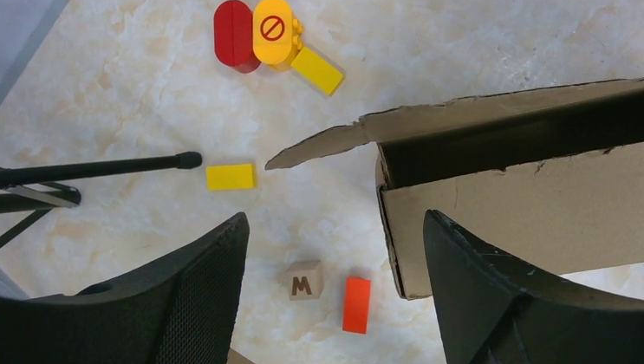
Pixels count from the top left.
Depth of the spot at column 66, row 247 from the viewer?
(a) 10.7 inches (b) 17.6 inches
(b)
Which one is more in the foreground, the spot at column 26, row 197 or the spot at column 94, row 141?
(a) the spot at column 26, row 197 (b) the spot at column 94, row 141
(a)
depth of the spot at column 488, row 192
(a) 14.0 inches (b) 56.1 inches (c) 28.0 inches (d) 7.0 inches
(d)
Please tell me the depth of the spot at column 406, row 340 as seen from the camera.
(a) 14.9 inches (b) 7.0 inches
(a)
Distance of the spot at column 26, row 197 relative to the spot at column 406, row 340?
(a) 164.8 inches (b) 34.5 inches (c) 75.4 inches (d) 15.8 inches
(d)
What's the distance from my viewpoint to the spot at column 456, row 84?
(a) 8.9 inches (b) 13.9 inches
(b)
Estimate the distance that separates the spot at column 382, row 317 and the spot at column 456, row 84.
(a) 9.6 inches (b) 3.7 inches (c) 6.0 inches
(a)
